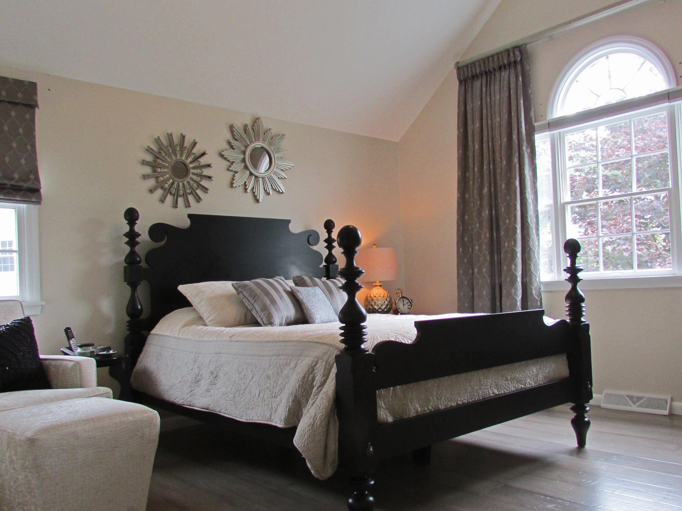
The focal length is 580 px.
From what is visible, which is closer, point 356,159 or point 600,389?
point 600,389

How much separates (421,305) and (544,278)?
1278 mm

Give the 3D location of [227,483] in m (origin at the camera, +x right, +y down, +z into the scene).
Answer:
(-0.54, 1.08, 2.72)

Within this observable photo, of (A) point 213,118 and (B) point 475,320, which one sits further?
(A) point 213,118

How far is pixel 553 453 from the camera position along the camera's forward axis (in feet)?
9.66

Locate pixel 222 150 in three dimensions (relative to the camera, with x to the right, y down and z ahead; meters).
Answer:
(-0.87, -0.77, 4.31)

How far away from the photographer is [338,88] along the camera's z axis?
4732 millimetres

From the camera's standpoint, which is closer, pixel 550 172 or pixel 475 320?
pixel 475 320

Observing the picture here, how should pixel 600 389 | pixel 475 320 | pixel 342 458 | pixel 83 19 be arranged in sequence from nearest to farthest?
pixel 342 458, pixel 475 320, pixel 83 19, pixel 600 389

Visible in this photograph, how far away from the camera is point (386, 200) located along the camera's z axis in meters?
5.44

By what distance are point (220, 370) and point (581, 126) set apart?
124 inches

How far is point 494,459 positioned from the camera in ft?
9.44

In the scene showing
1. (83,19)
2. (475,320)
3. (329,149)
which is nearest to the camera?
(475,320)

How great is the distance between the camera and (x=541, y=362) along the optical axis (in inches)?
112

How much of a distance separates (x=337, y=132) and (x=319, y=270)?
127cm

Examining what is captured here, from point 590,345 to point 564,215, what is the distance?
153cm

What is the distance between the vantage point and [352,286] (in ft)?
7.12

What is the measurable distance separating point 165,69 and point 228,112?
60cm

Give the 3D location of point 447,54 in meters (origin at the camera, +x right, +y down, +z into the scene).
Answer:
(0.91, -1.71, 4.95)

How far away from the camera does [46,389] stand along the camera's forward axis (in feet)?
9.19

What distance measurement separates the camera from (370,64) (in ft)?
15.4

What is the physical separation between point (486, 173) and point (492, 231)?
1.54ft

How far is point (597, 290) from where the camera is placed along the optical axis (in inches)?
161
